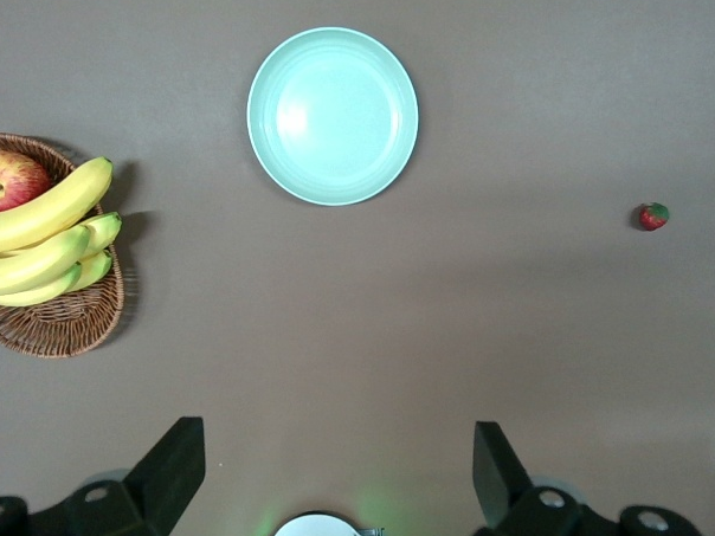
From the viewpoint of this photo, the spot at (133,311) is 61.7 centimetres away.
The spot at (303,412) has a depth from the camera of 65.9 centimetres.
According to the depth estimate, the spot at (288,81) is 54.1 centimetres from the camera.
